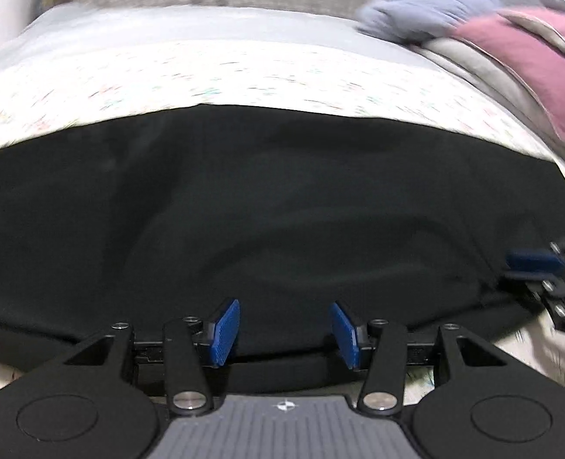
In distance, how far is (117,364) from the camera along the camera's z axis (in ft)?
0.23

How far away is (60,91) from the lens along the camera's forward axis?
13.78 inches

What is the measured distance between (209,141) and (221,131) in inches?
0.88

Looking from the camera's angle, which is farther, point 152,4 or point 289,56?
point 152,4

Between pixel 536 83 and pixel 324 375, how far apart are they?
0.85m

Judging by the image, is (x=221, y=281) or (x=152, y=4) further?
(x=152, y=4)

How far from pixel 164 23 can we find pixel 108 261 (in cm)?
85.4

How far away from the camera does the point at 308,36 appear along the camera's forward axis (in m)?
0.78

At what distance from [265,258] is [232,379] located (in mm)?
83

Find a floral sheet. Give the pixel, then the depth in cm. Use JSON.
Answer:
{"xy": [209, 74], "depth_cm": 42.0}

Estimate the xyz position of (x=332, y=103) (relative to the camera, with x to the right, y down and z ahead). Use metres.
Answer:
(0.066, -0.166, 0.405)

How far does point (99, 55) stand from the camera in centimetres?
48.4

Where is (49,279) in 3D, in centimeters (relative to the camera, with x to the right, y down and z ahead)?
(-14.5, 3.1, 16.3)

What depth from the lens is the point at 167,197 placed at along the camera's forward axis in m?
0.23

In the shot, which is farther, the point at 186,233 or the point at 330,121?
the point at 330,121

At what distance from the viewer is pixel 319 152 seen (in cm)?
30.3

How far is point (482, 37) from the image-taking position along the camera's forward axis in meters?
0.73

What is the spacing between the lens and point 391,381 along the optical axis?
67mm
